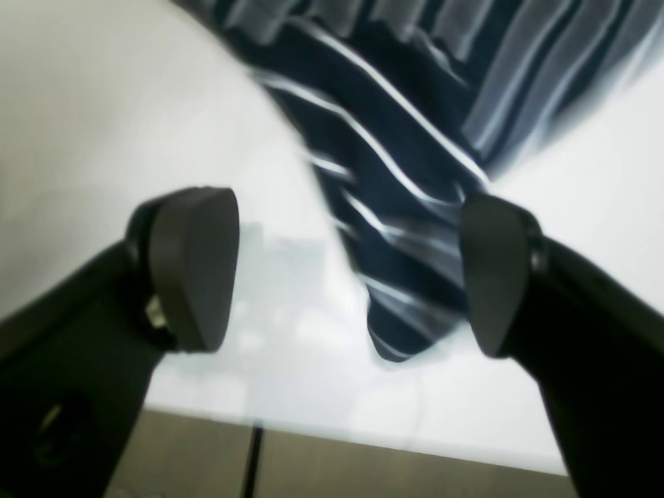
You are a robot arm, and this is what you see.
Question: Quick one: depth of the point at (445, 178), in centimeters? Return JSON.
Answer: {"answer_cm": 22}

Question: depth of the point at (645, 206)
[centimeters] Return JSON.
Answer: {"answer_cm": 24}

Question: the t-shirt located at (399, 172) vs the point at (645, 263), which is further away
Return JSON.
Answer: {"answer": "point at (645, 263)"}

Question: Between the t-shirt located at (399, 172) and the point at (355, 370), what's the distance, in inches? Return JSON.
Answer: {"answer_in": 5}

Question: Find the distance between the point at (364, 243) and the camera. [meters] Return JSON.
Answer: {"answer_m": 0.22}

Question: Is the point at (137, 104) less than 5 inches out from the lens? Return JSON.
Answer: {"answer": false}

